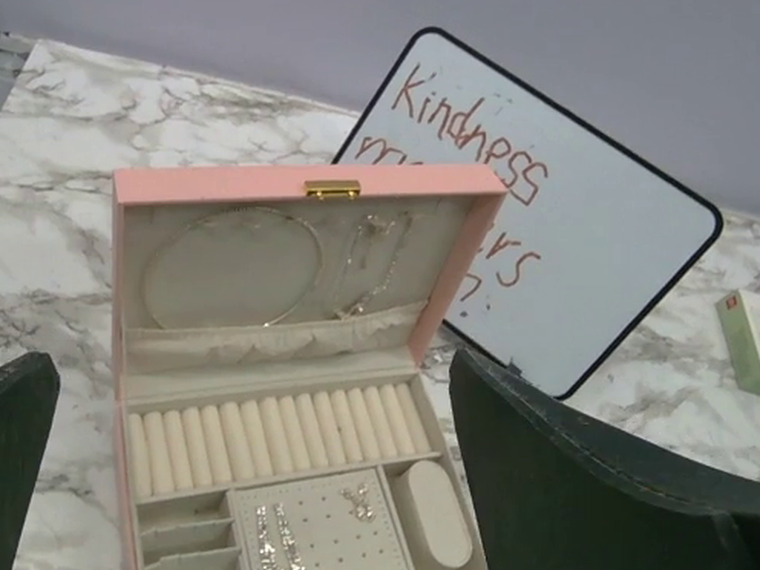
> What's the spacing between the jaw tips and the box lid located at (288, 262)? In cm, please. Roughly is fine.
27 cm
